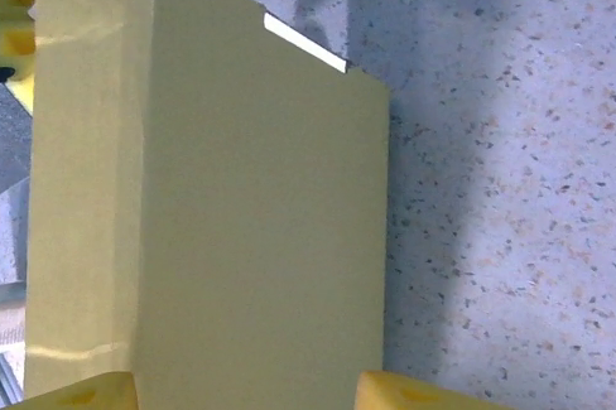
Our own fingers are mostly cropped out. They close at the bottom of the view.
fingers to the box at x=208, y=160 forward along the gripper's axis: 4.5 cm.
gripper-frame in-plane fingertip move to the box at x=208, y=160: 0.9 cm to the left, 3.1 cm up.
